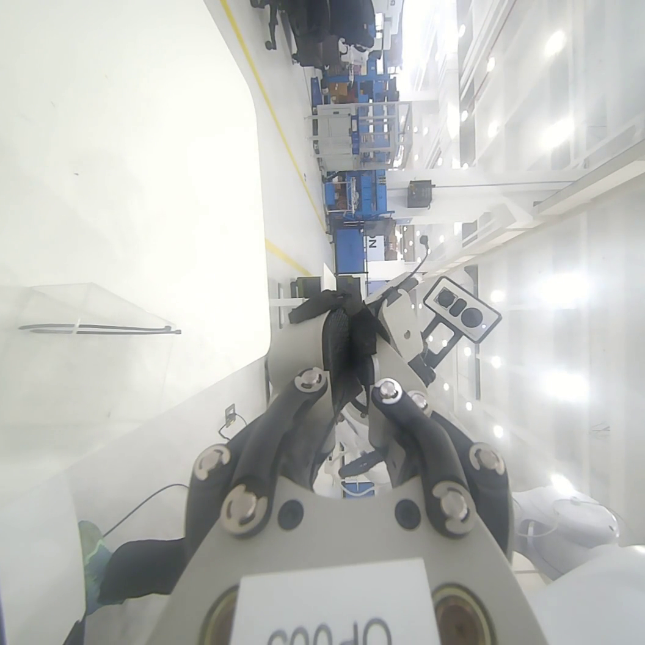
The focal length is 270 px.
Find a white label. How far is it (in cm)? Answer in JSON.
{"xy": [380, 603], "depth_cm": 4.9}
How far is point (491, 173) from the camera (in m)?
5.39
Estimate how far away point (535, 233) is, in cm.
535.2
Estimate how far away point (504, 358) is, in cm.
573.8
